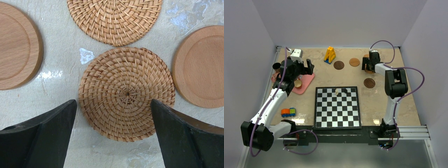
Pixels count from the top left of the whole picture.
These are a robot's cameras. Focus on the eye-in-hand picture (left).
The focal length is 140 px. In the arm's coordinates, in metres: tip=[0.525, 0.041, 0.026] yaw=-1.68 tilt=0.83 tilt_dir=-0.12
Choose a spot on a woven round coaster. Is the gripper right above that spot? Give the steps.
Woven round coaster: at (127, 92)
Where the gripper would land: (113, 102)
Gap right in the picture ≈ 0.015 m
Gap up in the picture ≈ 0.010 m
Picture right, in the arm's axes = (cos(yaw), sin(yaw)) = (cos(-1.68), sin(-1.68)) = (-0.109, -0.994)
Picture up, in the arm's axes = (-sin(yaw), cos(yaw)) = (0.994, -0.109)
Move = gap right * picture right + gap up * picture up = 0.015 * (-0.109, -0.994) + 0.010 * (0.994, -0.109) = (0.008, -0.016) m
Target = tip + move = (0.525, 0.041) + (0.008, -0.016) = (0.533, 0.025) m
Distance to move = sqrt(0.008^2 + (-0.016)^2) = 0.018 m
Lined up (within 0.02 m)? 0.018 < 0.02, so yes
